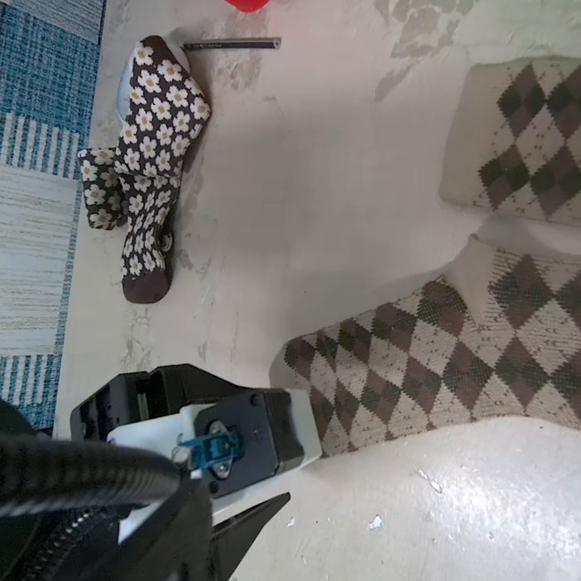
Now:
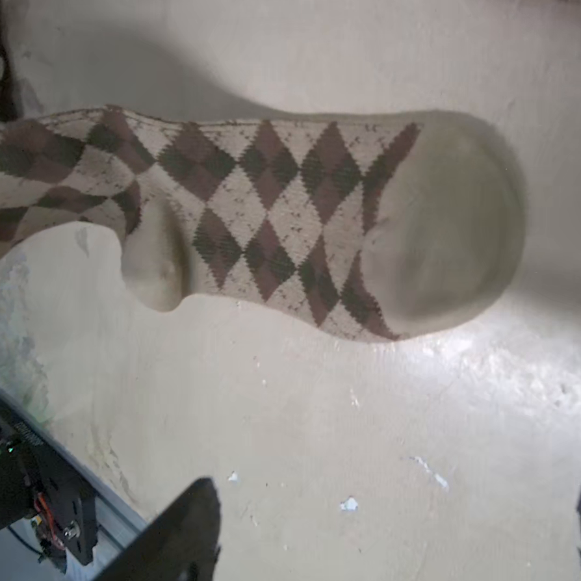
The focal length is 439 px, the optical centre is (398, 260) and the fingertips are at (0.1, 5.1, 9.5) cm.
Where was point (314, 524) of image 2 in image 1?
[350, 548]
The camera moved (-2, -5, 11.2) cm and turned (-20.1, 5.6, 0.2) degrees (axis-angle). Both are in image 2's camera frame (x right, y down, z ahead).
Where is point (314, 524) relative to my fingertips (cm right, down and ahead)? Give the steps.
Match in image 1: (350, 548)
Lens distortion: small
Without the rotation = (350, 548) rotated by (20.1, -5.6, -0.2) degrees = (316, 365)
Parallax in y = 365 - 524 = -159 px
Pixels from centre = 365 - 260 = 105 px
Depth = (focal length × move down - pixels from centre × move ahead) / parallax = (439 × (-5) - 105 × 11.2) / (-159) = (-2195 - 1176) / (-159) = -3371 / (-159) = 21.2 cm
Right of the camera ≈ -4.1 cm
Down from the camera ≈ 11.8 cm
Offset = (right, down, depth) - fingertips = (-4.1, 11.8, 21.2) - (0.1, 5.1, 9.5) = (-4.2, 6.7, 11.7) cm
Between the fingers? no
